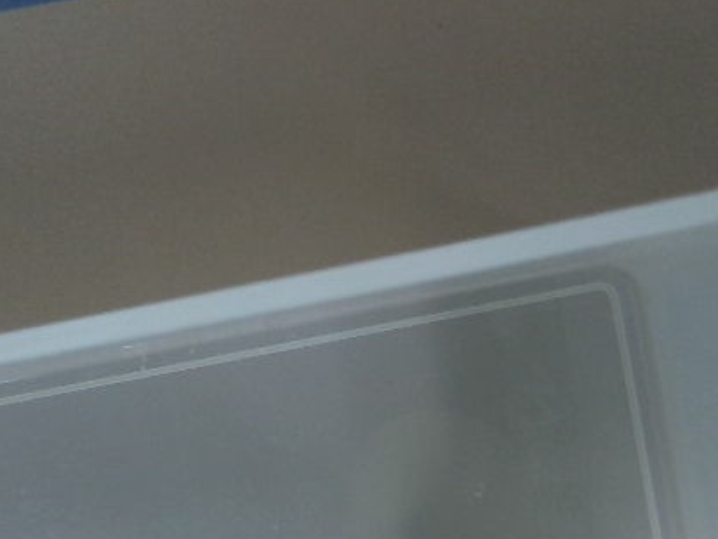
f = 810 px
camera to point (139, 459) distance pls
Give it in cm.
Looks like 21.6 cm.
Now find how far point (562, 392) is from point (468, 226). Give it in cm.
approx 5.1 cm
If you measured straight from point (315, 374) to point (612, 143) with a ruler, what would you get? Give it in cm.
Estimated: 10.1 cm.
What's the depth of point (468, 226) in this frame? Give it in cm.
It's 22.3 cm away.
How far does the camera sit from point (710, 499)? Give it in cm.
Around 22.3 cm.
